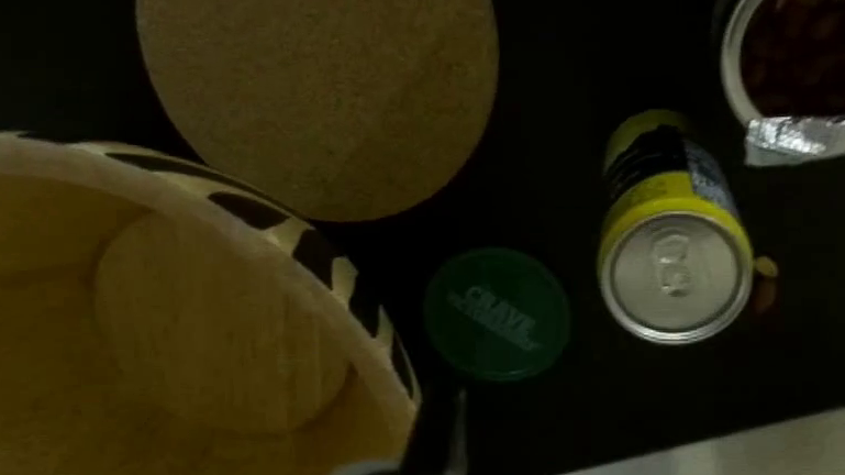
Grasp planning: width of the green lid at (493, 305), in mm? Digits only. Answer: 85
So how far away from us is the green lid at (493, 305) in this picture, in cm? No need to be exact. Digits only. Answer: 47
